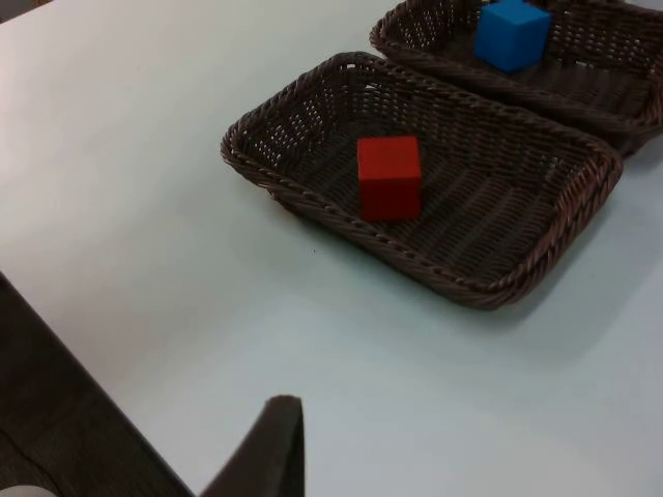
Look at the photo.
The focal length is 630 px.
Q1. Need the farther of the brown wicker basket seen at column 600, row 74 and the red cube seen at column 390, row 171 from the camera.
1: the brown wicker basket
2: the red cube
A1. 1: the brown wicker basket

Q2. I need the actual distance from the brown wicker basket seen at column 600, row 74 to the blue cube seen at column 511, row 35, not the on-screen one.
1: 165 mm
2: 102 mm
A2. 2: 102 mm

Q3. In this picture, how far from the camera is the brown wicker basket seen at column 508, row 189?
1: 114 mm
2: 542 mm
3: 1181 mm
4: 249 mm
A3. 2: 542 mm

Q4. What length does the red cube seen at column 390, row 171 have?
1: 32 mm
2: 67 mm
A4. 2: 67 mm

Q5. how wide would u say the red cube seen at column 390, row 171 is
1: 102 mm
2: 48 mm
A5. 2: 48 mm

